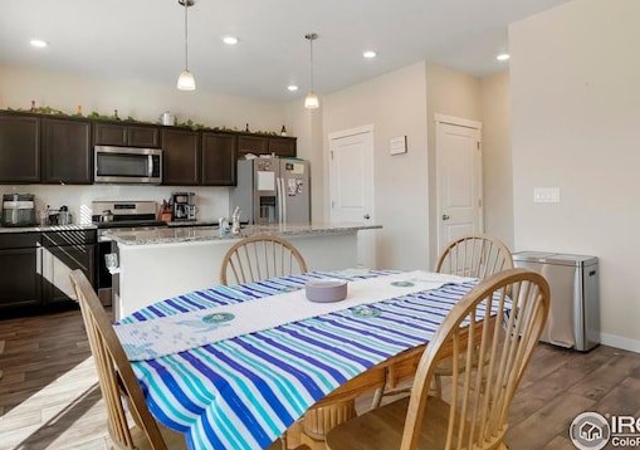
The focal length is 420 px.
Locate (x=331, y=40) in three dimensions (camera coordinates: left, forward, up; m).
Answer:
(-0.11, 3.90, 1.75)

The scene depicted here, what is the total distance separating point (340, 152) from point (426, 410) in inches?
179

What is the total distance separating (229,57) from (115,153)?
1.78m

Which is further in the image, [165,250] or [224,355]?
[165,250]

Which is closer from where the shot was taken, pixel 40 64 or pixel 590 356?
pixel 590 356

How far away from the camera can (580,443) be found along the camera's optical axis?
1887mm

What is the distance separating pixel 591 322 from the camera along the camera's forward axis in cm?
304

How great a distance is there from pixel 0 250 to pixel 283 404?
4278 mm

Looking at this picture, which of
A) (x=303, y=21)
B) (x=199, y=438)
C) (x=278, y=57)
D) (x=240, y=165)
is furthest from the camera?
(x=240, y=165)

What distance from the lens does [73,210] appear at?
4924 millimetres

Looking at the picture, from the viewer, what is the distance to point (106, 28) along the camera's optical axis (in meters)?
3.58

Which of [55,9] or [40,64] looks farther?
[40,64]

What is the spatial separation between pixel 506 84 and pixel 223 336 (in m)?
4.82

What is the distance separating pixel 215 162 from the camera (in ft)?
18.3

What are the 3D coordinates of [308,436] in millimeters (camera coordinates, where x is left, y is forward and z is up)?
(42, 1588, -781)

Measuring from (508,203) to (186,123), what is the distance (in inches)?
163

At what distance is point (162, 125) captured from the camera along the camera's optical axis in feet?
17.0

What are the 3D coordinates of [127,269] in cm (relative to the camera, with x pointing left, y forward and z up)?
(124, 272, -28)

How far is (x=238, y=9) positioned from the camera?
10.7 feet

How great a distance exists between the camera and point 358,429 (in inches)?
50.3

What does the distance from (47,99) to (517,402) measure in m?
5.35

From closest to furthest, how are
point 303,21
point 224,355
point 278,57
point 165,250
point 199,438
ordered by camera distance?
point 199,438 → point 224,355 → point 165,250 → point 303,21 → point 278,57

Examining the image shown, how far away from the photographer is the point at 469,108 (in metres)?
4.97
